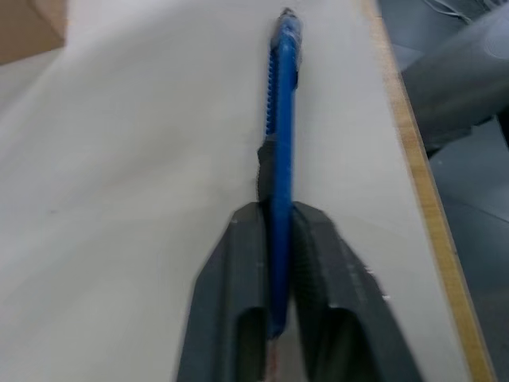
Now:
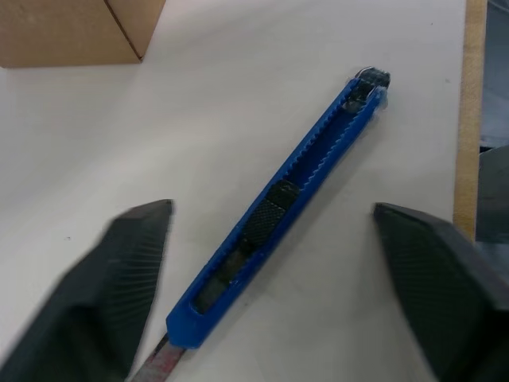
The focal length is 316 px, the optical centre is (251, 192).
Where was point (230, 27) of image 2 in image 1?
out of view
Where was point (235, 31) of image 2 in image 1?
out of view
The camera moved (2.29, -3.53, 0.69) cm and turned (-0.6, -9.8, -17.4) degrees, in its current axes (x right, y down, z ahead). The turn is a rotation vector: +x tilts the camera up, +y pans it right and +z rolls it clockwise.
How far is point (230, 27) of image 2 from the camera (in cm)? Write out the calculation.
Match in image 1: out of view, so can't triangulate
Depth by eye ≈ 15.4 cm
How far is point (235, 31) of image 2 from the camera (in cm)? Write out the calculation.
Match in image 1: out of view, so can't triangulate
Depth by eye ≈ 15.1 cm
